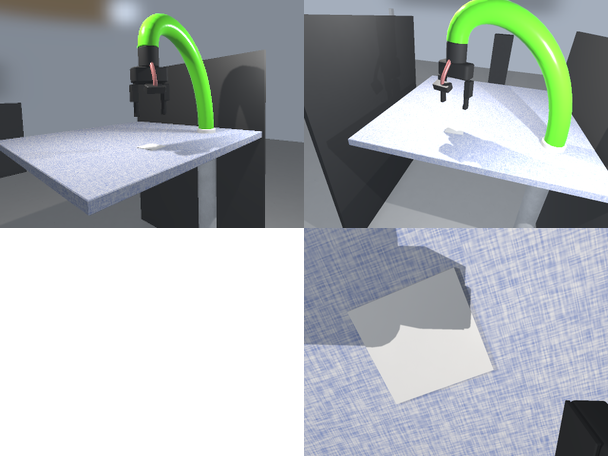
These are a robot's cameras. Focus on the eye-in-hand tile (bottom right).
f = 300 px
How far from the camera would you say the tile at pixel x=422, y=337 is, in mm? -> 205 mm or so.
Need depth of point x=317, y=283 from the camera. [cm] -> About 19.2 cm from the camera.
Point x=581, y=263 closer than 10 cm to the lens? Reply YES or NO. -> NO
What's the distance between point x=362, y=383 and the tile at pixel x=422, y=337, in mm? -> About 60 mm.
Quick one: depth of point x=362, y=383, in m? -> Its depth is about 0.219 m.
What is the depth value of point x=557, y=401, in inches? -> It's roughly 9.0 in from the lens.
